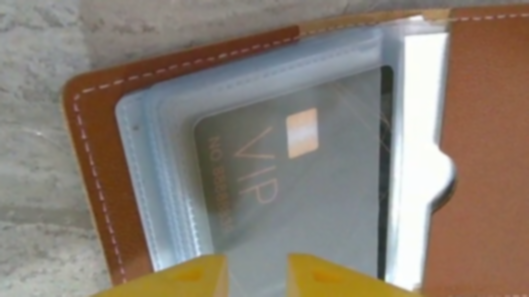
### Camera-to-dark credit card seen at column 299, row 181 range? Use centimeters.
10.4

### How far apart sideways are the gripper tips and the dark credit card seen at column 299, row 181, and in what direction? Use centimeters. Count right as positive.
+1.0

